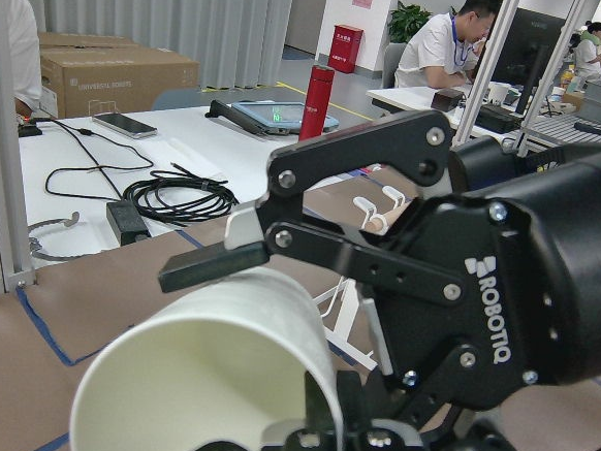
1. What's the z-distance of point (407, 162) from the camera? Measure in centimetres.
Estimated at 15.3 centimetres.
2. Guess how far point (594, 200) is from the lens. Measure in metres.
Roughly 0.147 metres from the viewpoint.
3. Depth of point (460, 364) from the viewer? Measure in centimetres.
Its depth is about 16.1 centimetres.
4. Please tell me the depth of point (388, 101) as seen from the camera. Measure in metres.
It's 2.071 metres away.
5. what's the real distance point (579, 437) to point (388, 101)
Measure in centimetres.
Just about 173.4 centimetres.
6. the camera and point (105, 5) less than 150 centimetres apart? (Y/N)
N
